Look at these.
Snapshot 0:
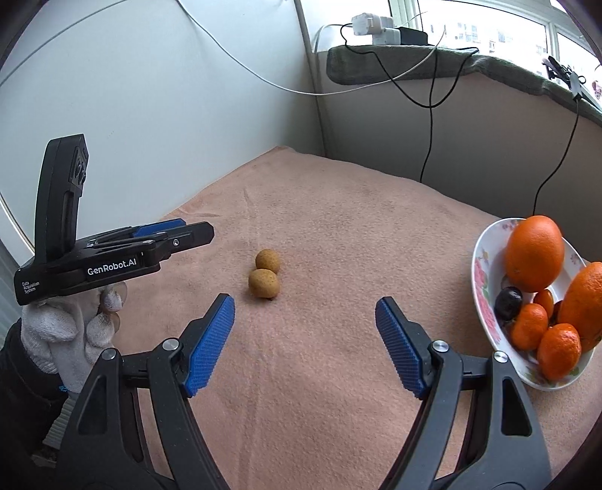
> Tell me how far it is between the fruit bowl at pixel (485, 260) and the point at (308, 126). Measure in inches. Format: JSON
{"answer_in": 18.2}
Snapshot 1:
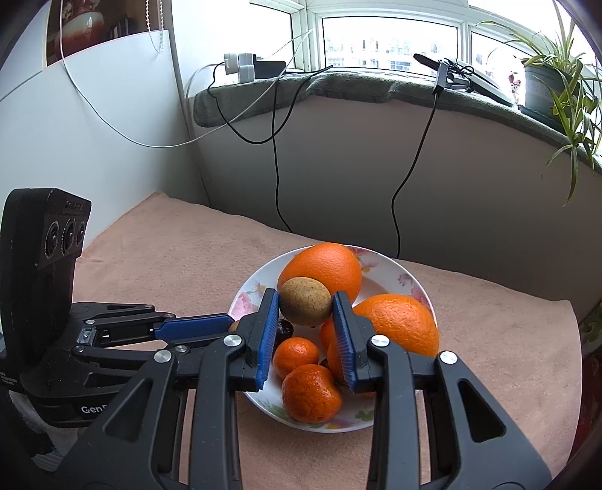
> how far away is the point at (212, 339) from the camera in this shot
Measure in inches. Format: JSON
{"answer_in": 4.6}
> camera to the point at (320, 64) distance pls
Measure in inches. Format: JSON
{"answer_in": 34.8}
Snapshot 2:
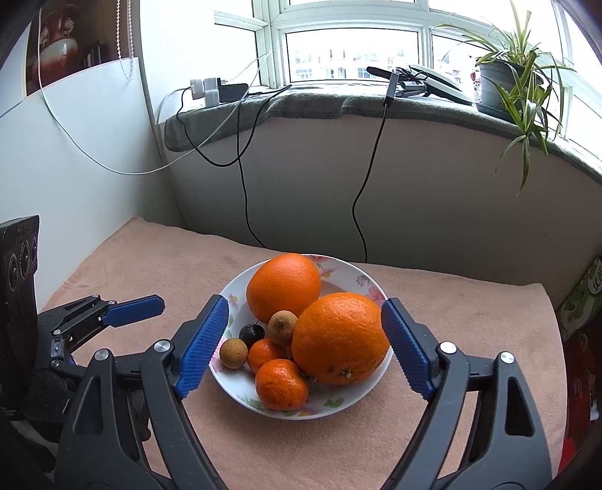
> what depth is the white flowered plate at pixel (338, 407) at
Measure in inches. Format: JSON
{"answer_in": 5.4}
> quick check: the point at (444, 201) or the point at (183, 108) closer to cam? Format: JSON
{"answer": "point at (444, 201)"}
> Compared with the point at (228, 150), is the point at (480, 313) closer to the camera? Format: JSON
{"answer": true}
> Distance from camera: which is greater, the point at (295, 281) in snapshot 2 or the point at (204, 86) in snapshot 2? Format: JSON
{"answer": "point at (204, 86) in snapshot 2"}
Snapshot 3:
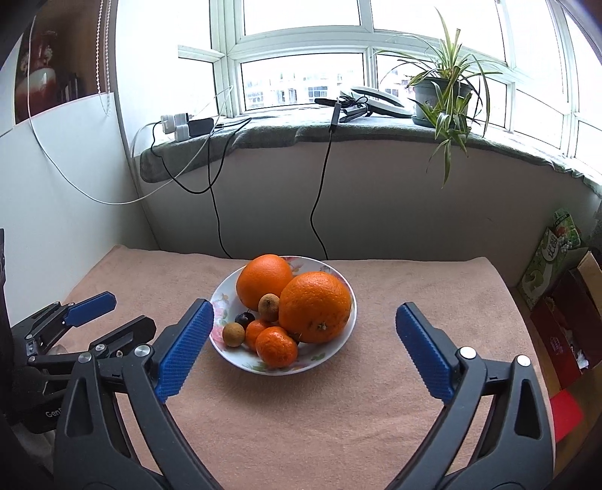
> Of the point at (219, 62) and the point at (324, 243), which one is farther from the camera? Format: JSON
{"answer": "point at (219, 62)"}
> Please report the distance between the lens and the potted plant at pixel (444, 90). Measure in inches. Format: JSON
{"answer_in": 11.2}
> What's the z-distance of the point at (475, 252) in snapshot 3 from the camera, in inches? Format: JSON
{"answer_in": 18.8}
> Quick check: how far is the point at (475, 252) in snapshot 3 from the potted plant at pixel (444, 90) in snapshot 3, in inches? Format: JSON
{"answer_in": 15.9}
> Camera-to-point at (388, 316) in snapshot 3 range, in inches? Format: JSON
{"answer_in": 10.6}
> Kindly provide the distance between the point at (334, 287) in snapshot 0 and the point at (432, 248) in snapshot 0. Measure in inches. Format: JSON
{"answer_in": 4.3}
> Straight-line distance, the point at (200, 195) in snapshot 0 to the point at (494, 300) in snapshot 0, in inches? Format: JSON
{"answer_in": 16.6}
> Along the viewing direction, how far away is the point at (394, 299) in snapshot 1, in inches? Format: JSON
{"answer_in": 5.1}
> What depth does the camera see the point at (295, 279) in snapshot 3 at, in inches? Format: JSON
{"answer_in": 8.8}
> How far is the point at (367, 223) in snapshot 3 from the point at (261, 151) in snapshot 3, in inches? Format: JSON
{"answer_in": 10.2}
